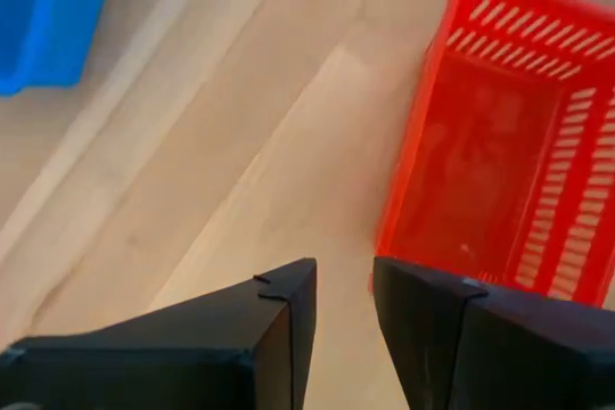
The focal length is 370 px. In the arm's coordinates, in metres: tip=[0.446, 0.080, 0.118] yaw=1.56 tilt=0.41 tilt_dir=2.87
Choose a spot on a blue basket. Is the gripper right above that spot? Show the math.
Blue basket: at (40, 40)
Spot straight below the gripper: (304, 247)
Offset right in the picture ≈ -0.122 m
Offset up in the picture ≈ 0.095 m
Picture right, in the arm's axes = (cos(yaw), sin(yaw)) = (cos(1.56), sin(1.56)) = (0.011, 1.000)
Picture up, in the arm's axes = (-sin(yaw), cos(yaw)) = (-1.000, 0.011)
Move = offset right × picture right + offset up × picture up = -0.122 × (0.011, 1.000) + 0.095 × (-1.000, 0.011) = (-0.096, -0.121) m
Goal = tip + move = (0.446, 0.080) + (-0.096, -0.121) = (0.350, -0.041) m
Length of the move = √((-0.096)² + (-0.121)²) = 0.154 m
Lined up (within 0.02 m)? 0.154 ≥ 0.02, so no
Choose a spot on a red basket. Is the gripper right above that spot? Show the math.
Red basket: at (539, 113)
Spot straight below the gripper: (304, 247)
Offset right in the picture ≈ 0.147 m
Offset up in the picture ≈ 0.085 m
Picture right, in the arm's axes = (cos(yaw), sin(yaw)) = (cos(1.56), sin(1.56)) = (0.011, 1.000)
Picture up, in the arm's axes = (-sin(yaw), cos(yaw)) = (-1.000, 0.011)
Move = offset right × picture right + offset up × picture up = 0.147 × (0.011, 1.000) + 0.085 × (-1.000, 0.011) = (-0.083, 0.148) m
Goal = tip + move = (0.446, 0.080) + (-0.083, 0.148) = (0.363, 0.228) m
Length of the move = √((-0.083)² + 0.148²) = 0.170 m
Lined up (within 0.02 m)? 0.170 ≥ 0.02, so no
